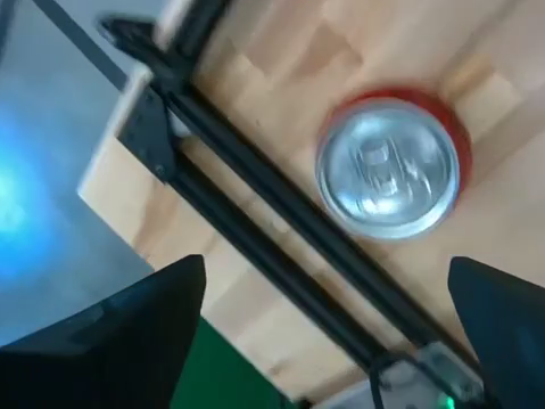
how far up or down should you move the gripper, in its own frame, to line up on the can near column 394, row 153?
2.9 cm up.

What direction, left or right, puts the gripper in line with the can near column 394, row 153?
Right.

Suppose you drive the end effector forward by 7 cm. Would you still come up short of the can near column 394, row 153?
Nope.

